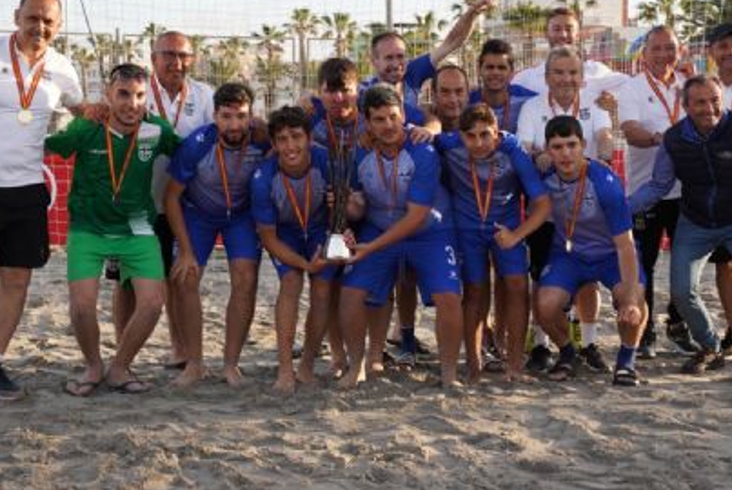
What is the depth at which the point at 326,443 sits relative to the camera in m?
4.35

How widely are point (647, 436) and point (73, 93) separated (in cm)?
329

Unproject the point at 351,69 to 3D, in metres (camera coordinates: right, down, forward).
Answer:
(-0.07, -0.90, 5.35)

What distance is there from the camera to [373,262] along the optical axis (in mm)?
5423

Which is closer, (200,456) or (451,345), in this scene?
(200,456)

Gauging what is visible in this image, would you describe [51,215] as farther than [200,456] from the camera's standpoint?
Yes

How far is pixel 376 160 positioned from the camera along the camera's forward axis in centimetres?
538

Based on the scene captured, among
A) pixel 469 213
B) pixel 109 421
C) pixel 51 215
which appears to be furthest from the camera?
pixel 51 215

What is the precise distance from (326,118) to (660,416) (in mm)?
2217

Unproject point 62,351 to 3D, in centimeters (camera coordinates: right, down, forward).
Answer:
(-183, 64, 638)

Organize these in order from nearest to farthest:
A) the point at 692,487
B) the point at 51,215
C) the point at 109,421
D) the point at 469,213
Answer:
1. the point at 692,487
2. the point at 109,421
3. the point at 469,213
4. the point at 51,215

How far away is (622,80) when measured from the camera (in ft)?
20.5

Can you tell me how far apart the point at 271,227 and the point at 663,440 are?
2.22 metres

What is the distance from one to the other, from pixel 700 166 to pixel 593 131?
0.61m

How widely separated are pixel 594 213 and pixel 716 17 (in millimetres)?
4764

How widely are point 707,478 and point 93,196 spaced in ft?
10.5

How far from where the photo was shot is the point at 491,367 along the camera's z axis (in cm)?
582

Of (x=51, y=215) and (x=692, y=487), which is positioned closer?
(x=692, y=487)

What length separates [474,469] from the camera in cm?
400

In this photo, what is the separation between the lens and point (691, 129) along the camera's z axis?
5.57 metres

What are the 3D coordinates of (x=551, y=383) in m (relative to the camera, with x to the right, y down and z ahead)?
(0.97, 0.72, 5.53)

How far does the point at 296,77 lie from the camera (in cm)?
920

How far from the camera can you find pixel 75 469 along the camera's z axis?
4043 mm
